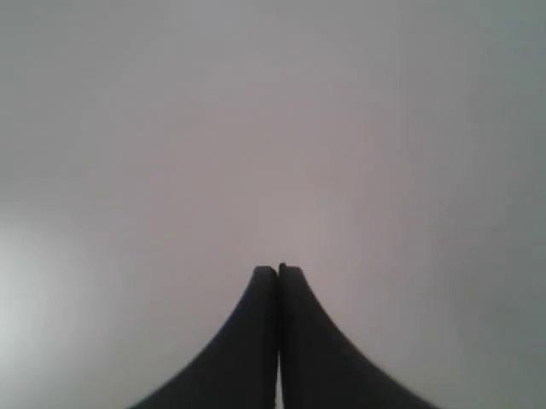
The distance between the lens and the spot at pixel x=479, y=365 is 21 cm.
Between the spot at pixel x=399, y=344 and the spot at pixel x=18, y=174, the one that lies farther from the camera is the spot at pixel x=18, y=174.
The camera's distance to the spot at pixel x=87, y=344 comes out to 30 cm.
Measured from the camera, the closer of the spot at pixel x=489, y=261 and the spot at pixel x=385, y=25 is the spot at pixel x=489, y=261.
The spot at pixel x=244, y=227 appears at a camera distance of 27 cm.
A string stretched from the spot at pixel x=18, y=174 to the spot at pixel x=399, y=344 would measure 34 cm.
